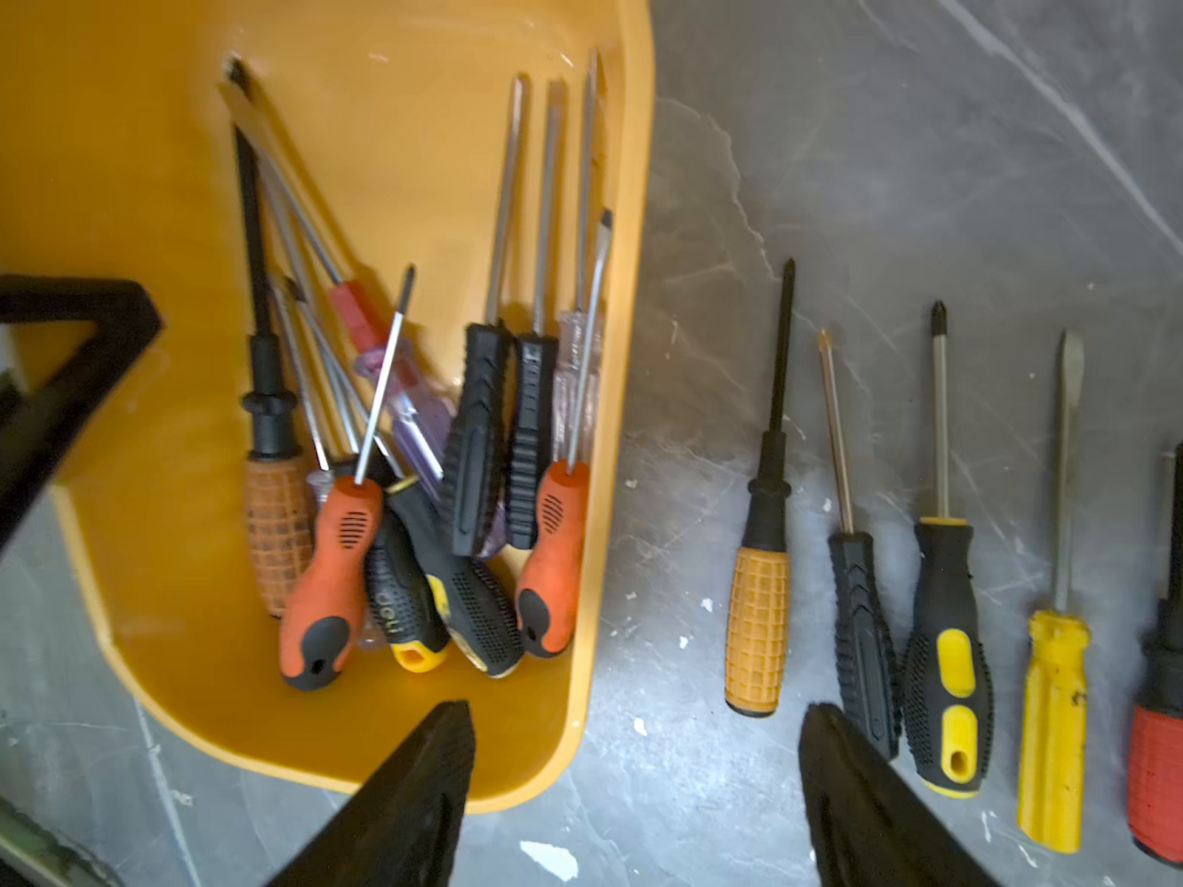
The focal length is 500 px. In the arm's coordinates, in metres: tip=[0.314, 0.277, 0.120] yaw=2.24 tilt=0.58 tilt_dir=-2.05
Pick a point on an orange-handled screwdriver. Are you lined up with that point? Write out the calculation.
Orange-handled screwdriver: pixel (550, 567)
Going straight down, the gripper lands at: (692, 596)
Error right in the picture ≈ -0.042 m
Error up in the picture ≈ 0.016 m
Picture right, in the arm's axes = (cos(yaw), sin(yaw)) = (cos(2.24), sin(2.24)) = (-0.620, 0.784)
Picture up, in the arm's axes = (-sin(yaw), cos(yaw)) = (-0.784, -0.620)
Move = error right × picture right + error up × picture up = -0.042 × (-0.620, 0.784) + 0.016 × (-0.784, -0.620) = (0.013, -0.043) m
Goal = tip + move = (0.314, 0.277) + (0.013, -0.043) = (0.327, 0.234) m
Distance to move = √(0.013² + (-0.043)²) = 0.045 m
Lined up (within 0.02 m)? 0.045 ≥ 0.02, so no
